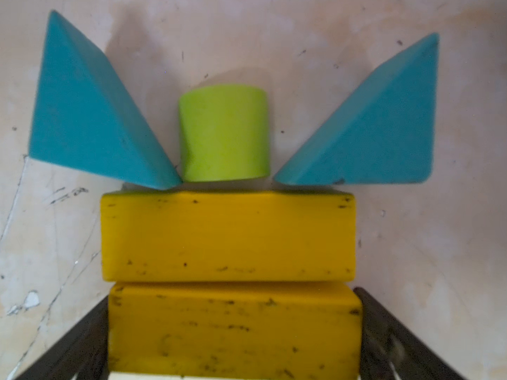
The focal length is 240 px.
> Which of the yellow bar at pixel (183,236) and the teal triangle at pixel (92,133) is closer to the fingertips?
yellow bar
